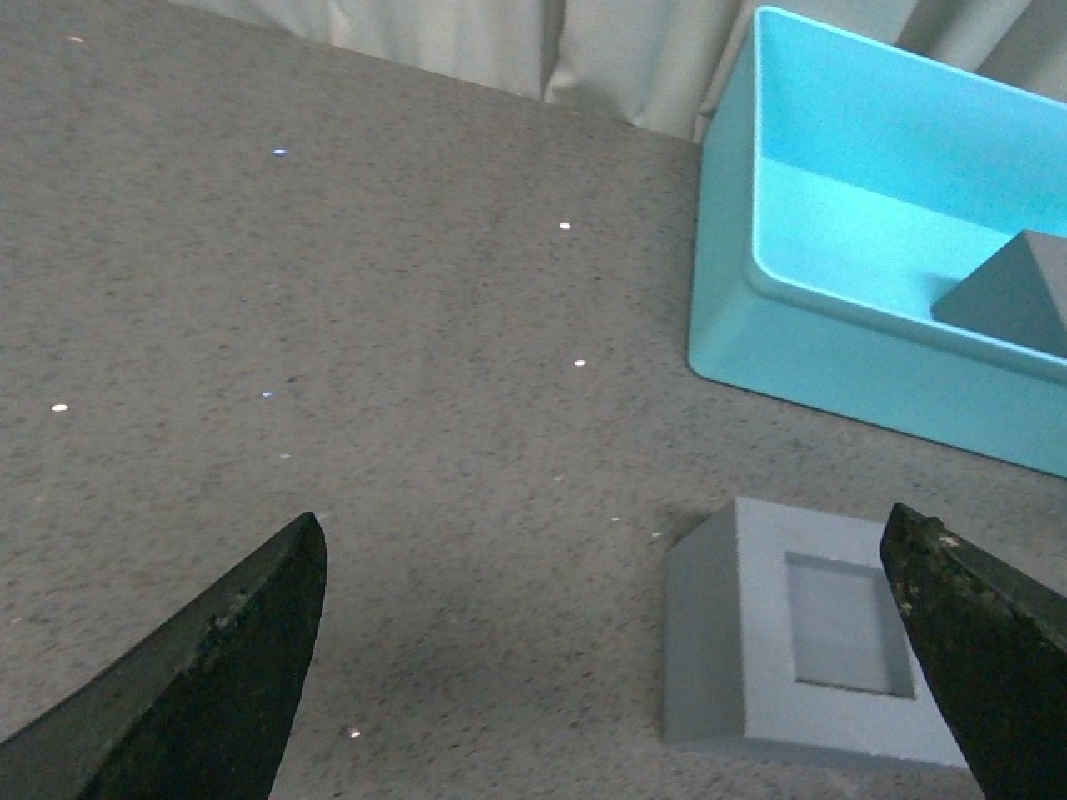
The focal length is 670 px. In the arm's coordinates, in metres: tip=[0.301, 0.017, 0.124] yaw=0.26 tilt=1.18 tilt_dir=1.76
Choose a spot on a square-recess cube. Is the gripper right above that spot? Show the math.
Square-recess cube: at (791, 659)
Going straight down, the gripper lands at: (449, 770)
Offset right in the picture ≈ 0.114 m
Offset up in the picture ≈ 0.028 m
Picture right, in the arm's axes = (cos(yaw), sin(yaw)) = (cos(0.26), sin(0.26)) = (0.966, 0.257)
Picture up, in the arm's axes = (-sin(yaw), cos(yaw)) = (-0.257, 0.966)
Move = offset right × picture right + offset up × picture up = 0.114 × (0.966, 0.257) + 0.028 × (-0.257, 0.966) = (0.103, 0.056) m
Target = tip + move = (0.301, 0.017) + (0.103, 0.056) = (0.404, 0.073) m
Length of the move = √(0.103² + 0.056²) = 0.117 m
Lined up (within 0.02 m)? 0.117 ≥ 0.02, so no
